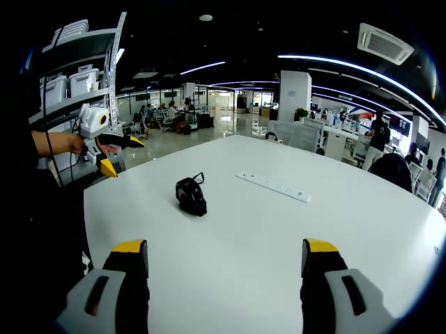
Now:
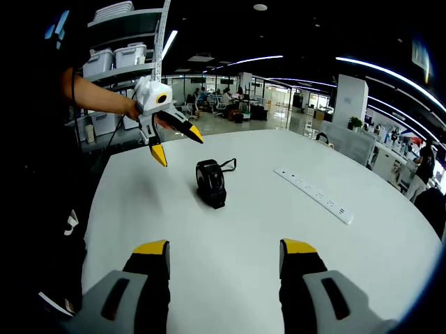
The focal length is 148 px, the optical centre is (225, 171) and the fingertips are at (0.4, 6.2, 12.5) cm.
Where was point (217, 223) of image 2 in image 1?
[202, 229]
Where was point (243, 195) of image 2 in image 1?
[216, 201]
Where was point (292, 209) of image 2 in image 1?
[259, 202]
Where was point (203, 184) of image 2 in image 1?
[186, 199]
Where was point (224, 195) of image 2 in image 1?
[205, 204]
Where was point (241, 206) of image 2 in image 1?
[218, 210]
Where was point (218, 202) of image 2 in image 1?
[202, 211]
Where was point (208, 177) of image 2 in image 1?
[191, 193]
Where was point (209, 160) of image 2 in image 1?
[186, 178]
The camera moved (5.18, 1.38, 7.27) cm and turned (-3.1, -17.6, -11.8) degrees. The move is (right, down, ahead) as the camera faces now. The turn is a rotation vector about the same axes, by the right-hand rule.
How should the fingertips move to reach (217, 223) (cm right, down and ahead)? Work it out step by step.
Match in image 1: (202, 229)
Lens distortion: too large to triangulate
Depth ≈ 28.0 cm
Right of the camera ≈ -1.5 cm
Down from the camera ≈ 10.2 cm
From the fingertips = (right, down, depth) - fingertips = (-1.5, 10.2, 28.0) - (0.4, 6.2, 12.5) = (-1.9, 4.0, 15.5) cm
If I closed now, would that point be between the fingertips? no
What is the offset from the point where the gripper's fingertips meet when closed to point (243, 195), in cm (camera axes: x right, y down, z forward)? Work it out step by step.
Match in image 1: (216, 201)
Lens distortion: too large to triangulate
Depth ≈ 35.7 cm
Right of the camera ≈ 4.5 cm
Down from the camera ≈ 5.8 cm
From the fingertips = (right, down, depth) - fingertips = (4.5, 5.8, 35.7) - (0.4, 6.2, 12.5) = (4.1, -0.4, 23.2) cm
If I closed now, would that point be between the fingertips? no
